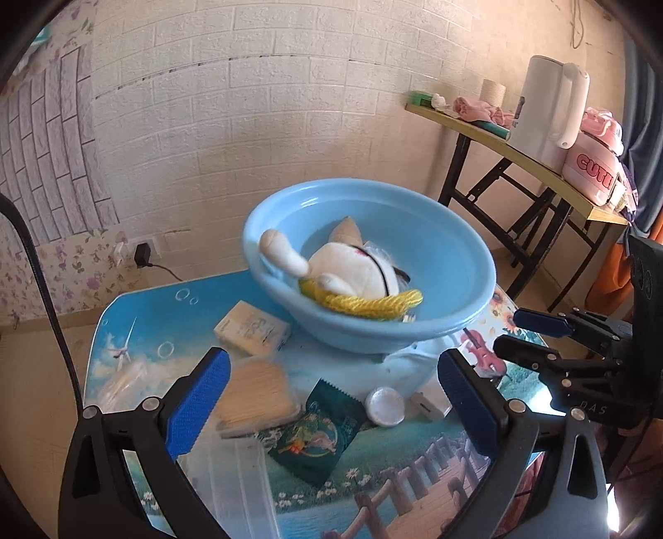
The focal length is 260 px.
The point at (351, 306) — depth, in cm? 15.7 centimetres
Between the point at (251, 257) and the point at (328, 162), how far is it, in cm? 57.8 centimetres
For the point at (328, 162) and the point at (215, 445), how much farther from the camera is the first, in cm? 51.5 centimetres
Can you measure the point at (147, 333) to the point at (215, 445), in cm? 15.4 centimetres
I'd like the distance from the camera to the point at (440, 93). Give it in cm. 58.3 centimetres
